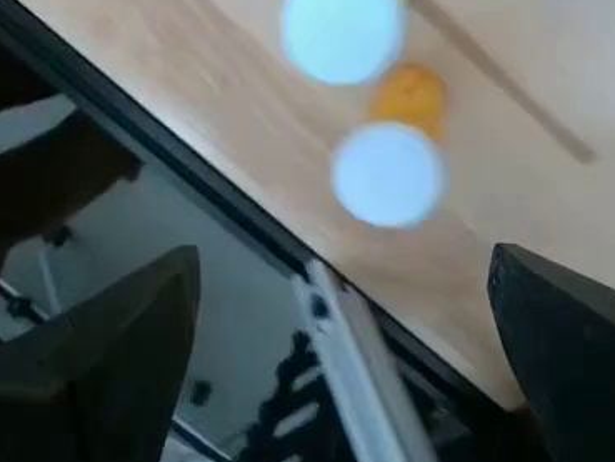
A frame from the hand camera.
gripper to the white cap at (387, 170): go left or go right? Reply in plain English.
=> The answer is right.
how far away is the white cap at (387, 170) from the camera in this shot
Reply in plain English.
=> The camera is 4.9 inches from the white cap at (387, 170).
